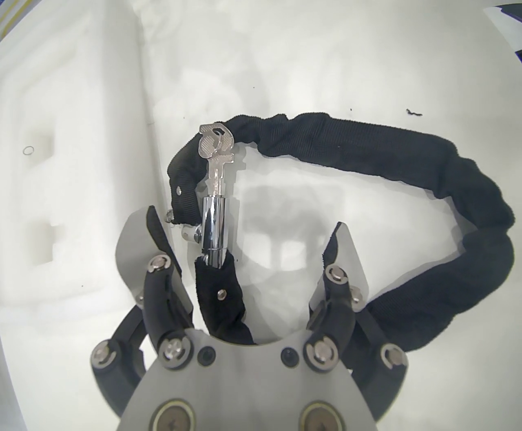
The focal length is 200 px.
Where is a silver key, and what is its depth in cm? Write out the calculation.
Position in the image: (216, 143)
Opposite edges: (214, 195), (216, 123)
Span in pixels = √((216 - 214)² + (195 - 123)²) = 72 px
Actual span ≈ 4.9 cm
Depth = focal length · actual span / span in pixels = 200 · 4.9 / 72 = 13.6 cm
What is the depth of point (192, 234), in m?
0.144
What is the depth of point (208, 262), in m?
0.125
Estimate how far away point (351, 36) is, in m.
0.143
